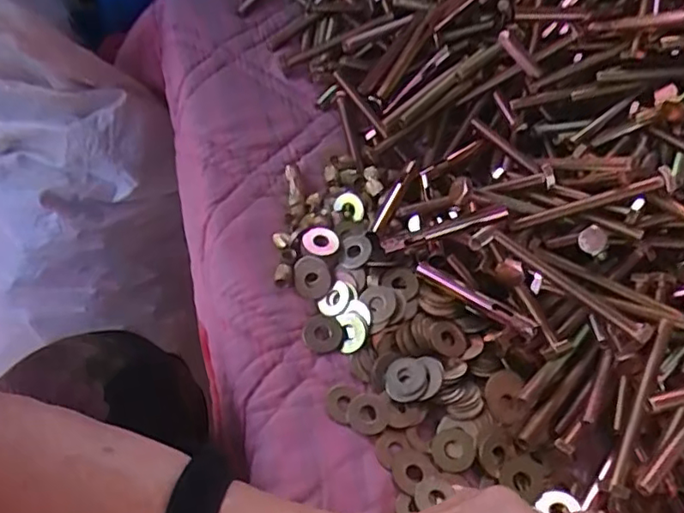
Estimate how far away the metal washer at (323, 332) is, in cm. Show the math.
Opposite edges: (302, 334), (343, 334)
Real size ≈ 2.6 cm
Size in pixels = 343 - 302 = 41 px
Focal length ≈ 610 px
Depth = focal length · real size / size in pixels = 610 · 2.6 / 41 = 38.7 cm
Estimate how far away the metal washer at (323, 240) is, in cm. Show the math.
Opposite edges: (301, 242), (340, 242)
Real size ≈ 2.6 cm
Size in pixels = 340 - 301 = 39 px
Depth = focal length · real size / size in pixels = 610 · 2.6 / 39 = 40.7 cm
